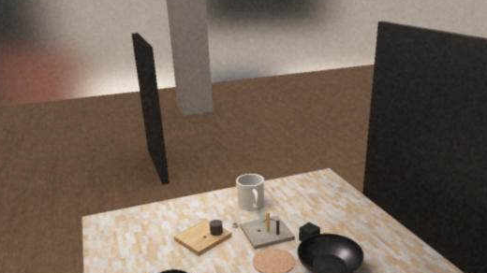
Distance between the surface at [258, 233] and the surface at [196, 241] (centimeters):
16
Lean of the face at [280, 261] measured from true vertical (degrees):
90
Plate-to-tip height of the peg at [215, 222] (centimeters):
3
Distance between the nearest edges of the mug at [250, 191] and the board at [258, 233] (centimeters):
4
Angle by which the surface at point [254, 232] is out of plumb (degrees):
89
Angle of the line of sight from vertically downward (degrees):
69
